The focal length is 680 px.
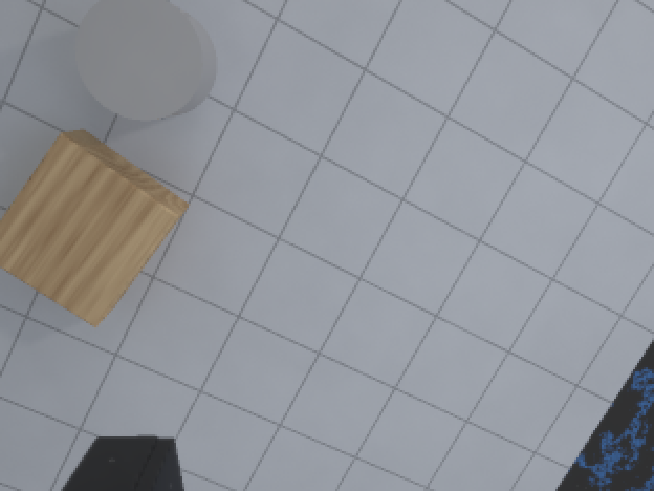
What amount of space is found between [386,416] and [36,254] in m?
0.186

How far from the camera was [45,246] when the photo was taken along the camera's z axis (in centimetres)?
30.4

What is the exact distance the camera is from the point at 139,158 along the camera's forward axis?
0.328m

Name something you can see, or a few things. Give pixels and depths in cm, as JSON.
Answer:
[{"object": "block", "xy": [82, 225], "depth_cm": 30.3}]

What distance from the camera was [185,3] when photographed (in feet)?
1.031

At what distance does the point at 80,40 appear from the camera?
0.275m

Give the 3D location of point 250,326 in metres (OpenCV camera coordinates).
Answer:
(-0.038, 0.041, 0.348)

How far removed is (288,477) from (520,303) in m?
0.156

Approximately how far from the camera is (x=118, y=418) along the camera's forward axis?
35.7 centimetres

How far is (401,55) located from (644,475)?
3.665 ft

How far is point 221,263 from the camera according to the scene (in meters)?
0.340

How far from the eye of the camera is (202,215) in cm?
33.5

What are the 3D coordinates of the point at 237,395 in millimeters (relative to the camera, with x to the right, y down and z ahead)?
(-46, 78, 356)

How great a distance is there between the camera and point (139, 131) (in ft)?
1.069
